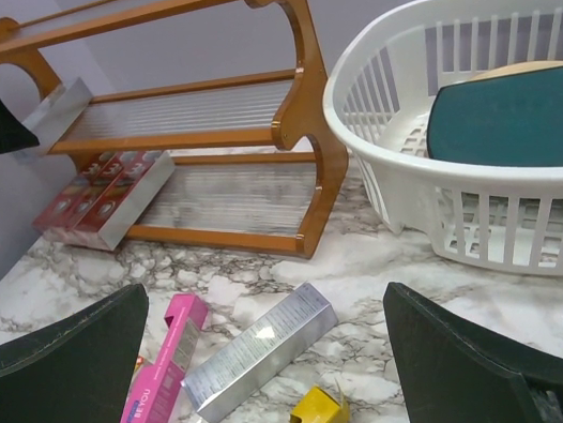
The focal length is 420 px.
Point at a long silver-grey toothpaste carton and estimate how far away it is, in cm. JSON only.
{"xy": [226, 380], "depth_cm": 40.9}
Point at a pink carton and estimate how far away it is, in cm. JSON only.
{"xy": [154, 391], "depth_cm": 42.9}
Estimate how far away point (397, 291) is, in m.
0.133
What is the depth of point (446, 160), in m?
0.445
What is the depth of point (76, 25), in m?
0.492
